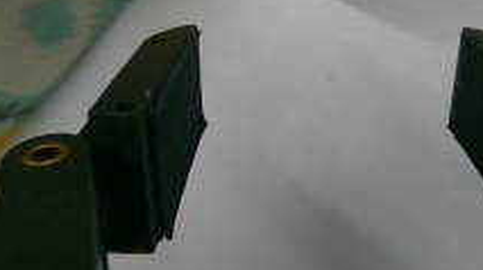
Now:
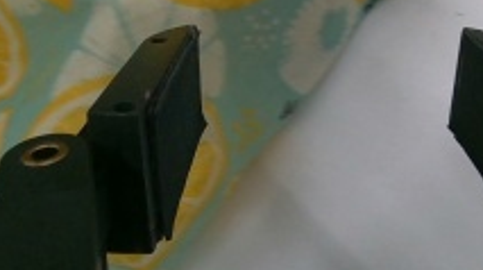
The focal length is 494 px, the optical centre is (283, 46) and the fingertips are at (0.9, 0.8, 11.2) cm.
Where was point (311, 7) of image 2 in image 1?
out of view
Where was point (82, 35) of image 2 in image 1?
out of view
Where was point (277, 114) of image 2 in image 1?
out of view
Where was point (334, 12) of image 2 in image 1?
[41, 3]
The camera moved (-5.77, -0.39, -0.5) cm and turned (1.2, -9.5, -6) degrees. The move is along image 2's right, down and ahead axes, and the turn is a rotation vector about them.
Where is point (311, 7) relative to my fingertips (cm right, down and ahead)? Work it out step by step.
Match in image 1: out of view, so can't triangulate
Estimated depth ≈ 15.3 cm
Right of the camera = (x - centre x) × depth / focal length = (311 - 283) × 15.3 / 494 = 0.9 cm
Down from the camera = (y - centre y) × depth / focal length = (7 - 46) × 15.3 / 494 = -1.2 cm
Offset = (right, down, depth) - fingertips = (0.9, -1.2, 15.3) - (0.9, 0.8, 11.2) = (0.0, -2.0, 4.1) cm
Between the fingers? no
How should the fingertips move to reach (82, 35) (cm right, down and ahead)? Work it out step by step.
Match in image 1: out of view, so can't triangulate
Estimated depth ≈ 13.7 cm
Right of the camera = (x - centre x) × depth / focal length = (82 - 283) × 13.7 / 494 = -5.6 cm
Down from the camera = (y - centre y) × depth / focal length = (35 - 46) × 13.7 / 494 = -0.3 cm
Offset = (right, down, depth) - fingertips = (-5.6, -0.3, 13.7) - (0.9, 0.8, 11.2) = (-6.5, -1.1, 2.5) cm
Between the fingers? no
